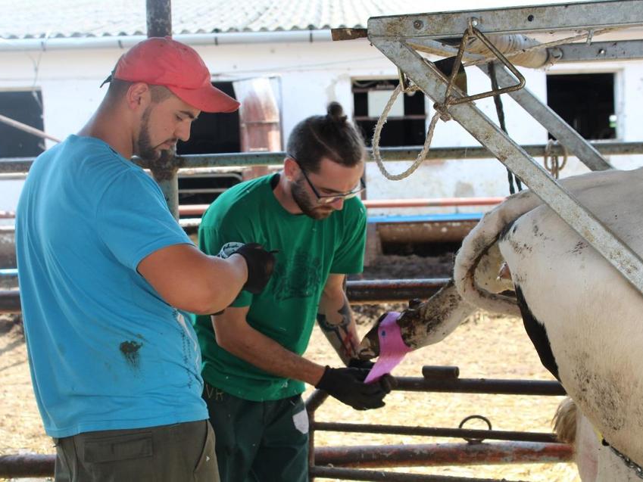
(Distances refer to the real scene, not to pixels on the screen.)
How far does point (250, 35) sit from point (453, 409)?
6.85m

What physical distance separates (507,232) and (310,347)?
5.89m

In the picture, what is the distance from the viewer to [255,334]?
2.23 meters

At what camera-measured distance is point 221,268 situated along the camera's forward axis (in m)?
1.68

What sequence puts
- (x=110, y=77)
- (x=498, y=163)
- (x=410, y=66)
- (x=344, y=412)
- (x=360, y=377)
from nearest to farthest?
(x=410, y=66) → (x=110, y=77) → (x=360, y=377) → (x=344, y=412) → (x=498, y=163)

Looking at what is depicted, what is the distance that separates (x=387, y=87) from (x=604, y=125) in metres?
7.64

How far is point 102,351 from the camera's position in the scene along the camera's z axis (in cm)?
167

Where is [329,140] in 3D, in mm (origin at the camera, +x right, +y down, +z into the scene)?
(22, -296, 2359)

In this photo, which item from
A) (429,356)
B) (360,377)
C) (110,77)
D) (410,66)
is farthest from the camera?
(429,356)

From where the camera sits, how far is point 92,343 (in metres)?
1.68

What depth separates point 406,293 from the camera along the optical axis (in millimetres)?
2658

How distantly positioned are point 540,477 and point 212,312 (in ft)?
9.30

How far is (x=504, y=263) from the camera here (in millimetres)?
1781

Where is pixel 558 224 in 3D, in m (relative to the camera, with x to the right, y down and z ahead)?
(0.45, -0.03, 1.51)

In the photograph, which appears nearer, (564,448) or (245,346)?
(245,346)

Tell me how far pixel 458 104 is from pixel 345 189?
3.11 feet

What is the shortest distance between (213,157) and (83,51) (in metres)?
9.24

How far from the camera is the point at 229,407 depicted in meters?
2.33

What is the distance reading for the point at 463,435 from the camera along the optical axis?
8.70ft

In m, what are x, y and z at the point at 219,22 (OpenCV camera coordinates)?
(-1.51, -3.23, 11.84)

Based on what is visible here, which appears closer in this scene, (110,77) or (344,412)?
(110,77)

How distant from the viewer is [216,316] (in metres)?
2.22

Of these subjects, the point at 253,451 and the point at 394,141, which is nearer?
the point at 253,451
